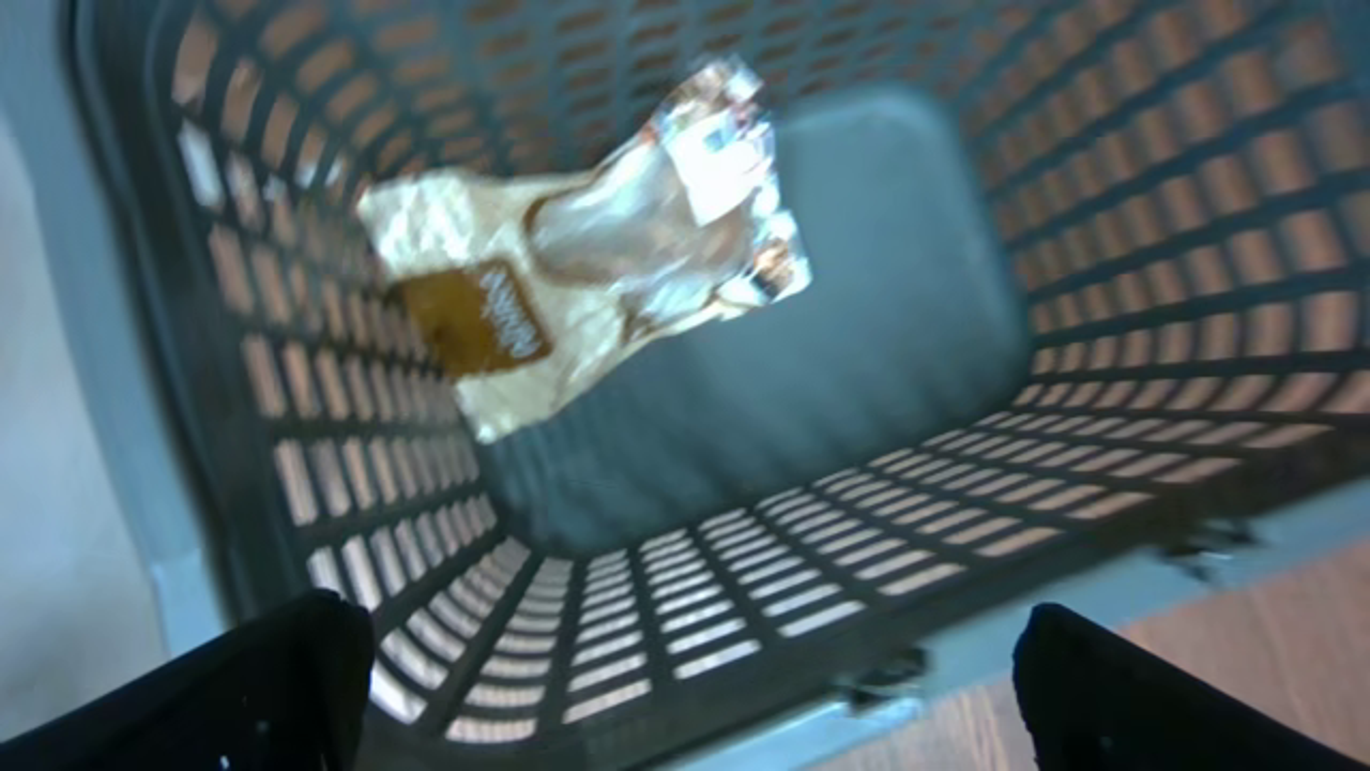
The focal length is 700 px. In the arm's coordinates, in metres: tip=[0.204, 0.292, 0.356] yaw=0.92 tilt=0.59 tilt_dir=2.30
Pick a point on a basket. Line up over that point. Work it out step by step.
Basket: at (668, 568)
Spot straight below the gripper: (616, 506)
Error right in the picture ≈ 0.025 m
Error up in the picture ≈ -0.026 m
Picture right, in the arm's axes = (cos(yaw), sin(yaw)) = (cos(0.92), sin(0.92)) = (0.606, 0.796)
Picture up, in the arm's axes = (-sin(yaw), cos(yaw)) = (-0.796, 0.606)
Move = error right × picture right + error up × picture up = 0.025 × (0.606, 0.796) + (-0.026) × (-0.796, 0.606) = (0.036, 0.004) m
Target = tip + move = (0.204, 0.292) + (0.036, 0.004) = (0.240, 0.296) m
Length of the move = √(0.036² + 0.004²) = 0.036 m
Lined up already (within 0.02 m)? 0.036 ≥ 0.02, so no
